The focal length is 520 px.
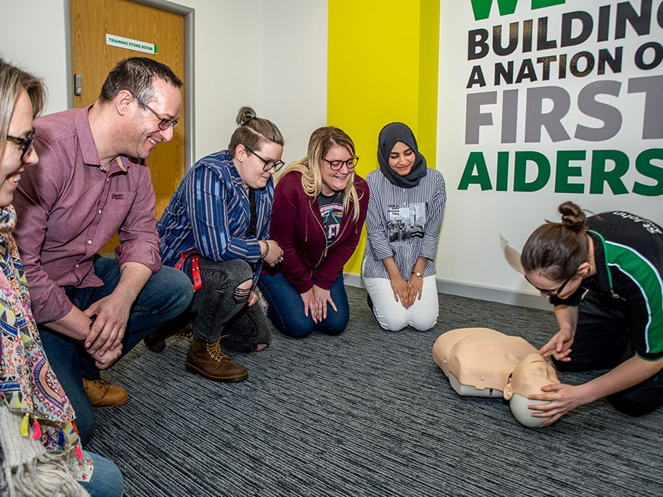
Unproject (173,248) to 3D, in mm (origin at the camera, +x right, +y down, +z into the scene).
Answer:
(-652, 0, 2133)

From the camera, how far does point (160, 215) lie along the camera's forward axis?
4192 millimetres

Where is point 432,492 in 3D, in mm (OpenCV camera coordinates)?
(261, 633, 1345)

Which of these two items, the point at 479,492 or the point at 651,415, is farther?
the point at 651,415

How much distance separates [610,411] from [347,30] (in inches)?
118

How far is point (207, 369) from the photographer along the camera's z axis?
2040 millimetres

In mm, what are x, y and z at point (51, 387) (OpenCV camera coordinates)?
(-559, 277, 1033)

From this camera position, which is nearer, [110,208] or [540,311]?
[110,208]

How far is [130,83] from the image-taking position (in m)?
1.53

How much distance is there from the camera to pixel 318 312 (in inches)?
101

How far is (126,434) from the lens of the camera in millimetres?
1616

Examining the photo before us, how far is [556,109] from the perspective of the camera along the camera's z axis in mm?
2995

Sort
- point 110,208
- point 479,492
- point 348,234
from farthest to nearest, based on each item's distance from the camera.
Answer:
1. point 348,234
2. point 110,208
3. point 479,492

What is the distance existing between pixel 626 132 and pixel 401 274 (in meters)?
1.43

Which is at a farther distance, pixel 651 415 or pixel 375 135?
pixel 375 135

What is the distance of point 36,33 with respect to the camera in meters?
3.18

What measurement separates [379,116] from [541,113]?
107 centimetres

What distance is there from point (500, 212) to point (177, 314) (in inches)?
86.7

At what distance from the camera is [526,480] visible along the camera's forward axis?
1405 mm

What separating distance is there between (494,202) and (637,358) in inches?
73.0

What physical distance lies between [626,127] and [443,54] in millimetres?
1213

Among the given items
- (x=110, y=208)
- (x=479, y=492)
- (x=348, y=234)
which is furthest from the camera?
(x=348, y=234)

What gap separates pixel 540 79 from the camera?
3.03m
